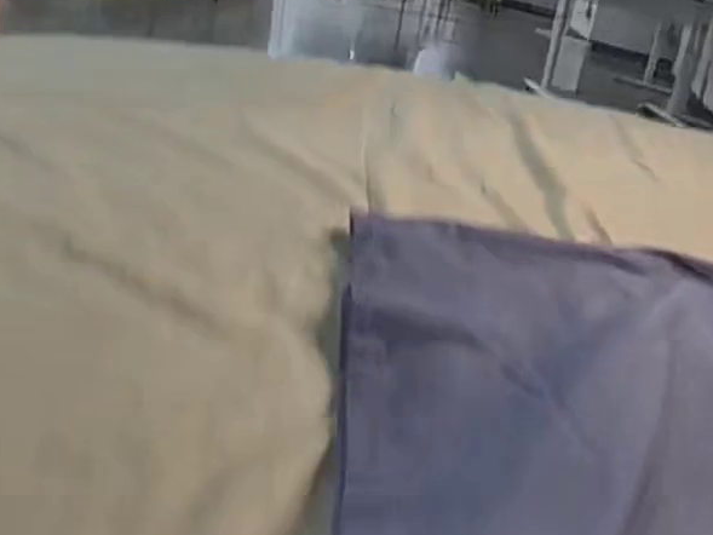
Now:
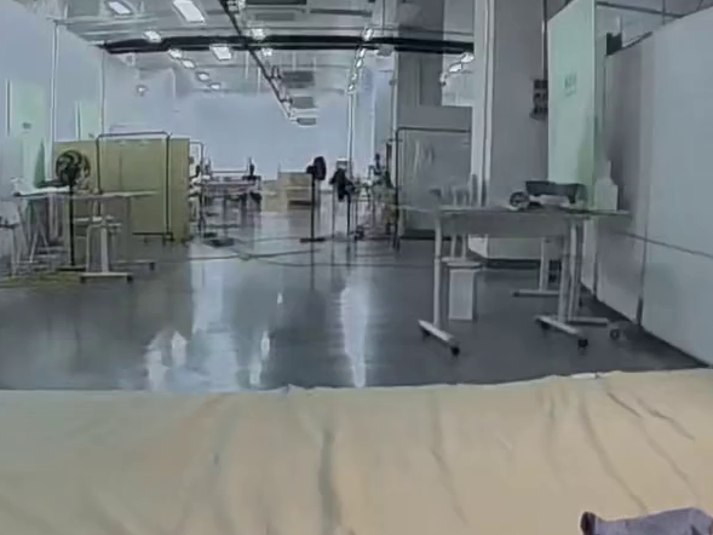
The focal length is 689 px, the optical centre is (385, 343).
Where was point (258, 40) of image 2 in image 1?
out of view
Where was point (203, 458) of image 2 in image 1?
[377, 113]
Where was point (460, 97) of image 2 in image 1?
out of view
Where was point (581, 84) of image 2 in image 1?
out of view
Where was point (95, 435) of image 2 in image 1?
[235, 78]
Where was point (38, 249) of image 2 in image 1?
out of view
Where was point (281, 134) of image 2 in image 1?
out of view
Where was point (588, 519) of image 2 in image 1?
out of view
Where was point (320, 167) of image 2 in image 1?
out of view
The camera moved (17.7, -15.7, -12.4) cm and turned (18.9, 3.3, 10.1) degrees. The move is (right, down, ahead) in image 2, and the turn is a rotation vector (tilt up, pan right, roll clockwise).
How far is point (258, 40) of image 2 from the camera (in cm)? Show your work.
In image 1: out of view, so can't triangulate
Depth ≈ 723.2 cm
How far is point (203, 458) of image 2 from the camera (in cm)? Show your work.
In image 1: (377, 113)
Lens distortion: too large to triangulate
Depth ≈ 94.8 cm
